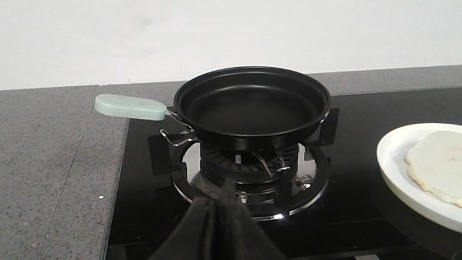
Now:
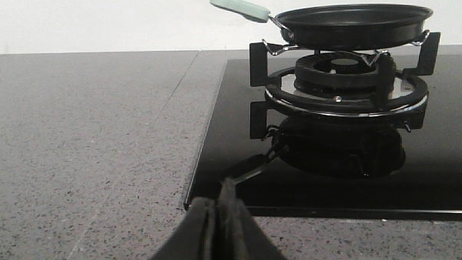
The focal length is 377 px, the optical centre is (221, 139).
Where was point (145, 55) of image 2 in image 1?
[35, 95]
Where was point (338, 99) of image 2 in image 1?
[243, 196]
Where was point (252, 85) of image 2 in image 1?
[154, 174]
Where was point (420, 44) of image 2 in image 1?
[322, 121]
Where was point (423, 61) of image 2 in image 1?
[324, 134]
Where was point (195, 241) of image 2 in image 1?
on the gripper
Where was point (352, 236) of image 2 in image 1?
out of view
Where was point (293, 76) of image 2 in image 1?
[200, 146]
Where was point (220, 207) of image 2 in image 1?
on the gripper
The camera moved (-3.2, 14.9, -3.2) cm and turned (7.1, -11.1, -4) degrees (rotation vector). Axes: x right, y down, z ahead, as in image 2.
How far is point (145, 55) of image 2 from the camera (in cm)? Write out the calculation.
Match in image 1: (35, 95)
Lens distortion: small
With the camera's turn undone = (35, 95) rotated by (-7.1, 11.1, 4) degrees = (122, 134)
Disparity in y = 134 − 55 = 79 px
Pixels from centre = 134 − 139 = -5 px
Depth = (focal length × move down − pixels from centre × move ahead) ÷ disparity = (377 × 14.9 − (-5) × (-3.2)) ÷ 79 = (5617.3 − 16) ÷ 79 = 5601.3 ÷ 79 = 70.9 cm
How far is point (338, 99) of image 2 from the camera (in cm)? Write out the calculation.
Match in image 1: (243, 196)
Lens distortion: small
With the camera's turn undone = (243, 196) rotated by (-7.1, 11.1, 4) degrees = (314, 252)
Disparity in y = 252 − 99 = 153 px
Pixels from centre = 252 − 139 = 113 px
Depth = (focal length × move down − pixels from centre × move ahead) ÷ disparity = (377 × 14.9 − 113 × (-3.2)) ÷ 153 = (5617.3 − (-361.6)) ÷ 153 = 5978.9 ÷ 153 = 39.1 cm
